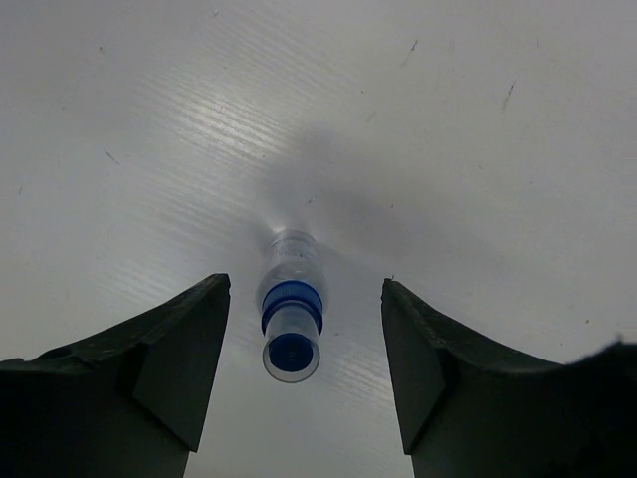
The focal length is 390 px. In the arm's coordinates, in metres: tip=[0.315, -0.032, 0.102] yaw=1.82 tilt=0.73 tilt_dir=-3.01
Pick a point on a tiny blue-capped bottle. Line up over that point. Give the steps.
Tiny blue-capped bottle: at (293, 288)
Where the gripper would land: (302, 286)
Error right in the picture: about -0.004 m
Error up in the picture: about 0.001 m
Picture right, in the arm's axes = (cos(yaw), sin(yaw)) = (cos(1.82), sin(1.82)) = (-0.247, 0.969)
Picture up, in the arm's axes = (-sin(yaw), cos(yaw)) = (-0.969, -0.247)
Move = error right * picture right + error up * picture up = -0.004 * (-0.247, 0.969) + 0.001 * (-0.969, -0.247) = (0.000, -0.004) m
New position = tip + move = (0.315, -0.032) + (0.000, -0.004) = (0.315, -0.036) m
Length of the move = sqrt(0.000^2 + (-0.004)^2) = 0.004 m
Lined up already (within 0.02 m)? 0.004 < 0.02, so yes
